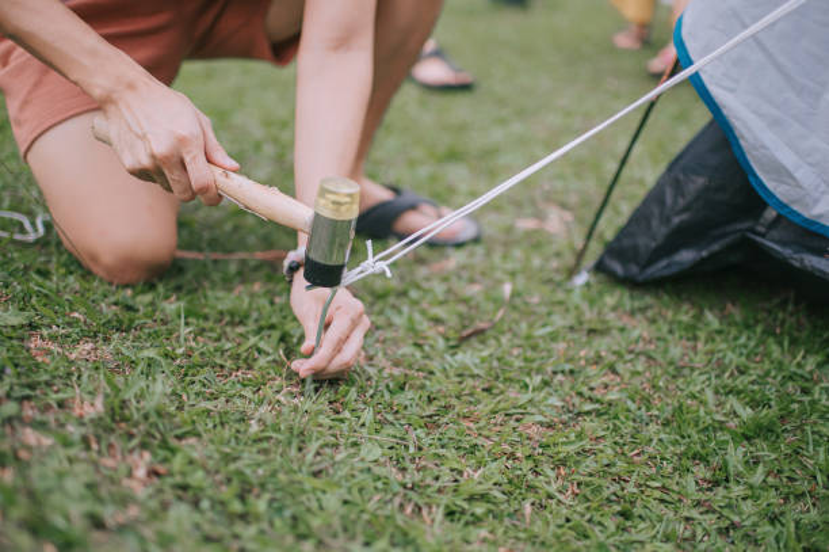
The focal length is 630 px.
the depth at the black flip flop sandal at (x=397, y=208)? 982 mm
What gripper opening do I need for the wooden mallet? 87 mm
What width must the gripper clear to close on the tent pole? 7 mm
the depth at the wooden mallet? 557 mm
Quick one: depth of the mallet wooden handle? 576 mm
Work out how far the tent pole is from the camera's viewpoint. 888 mm
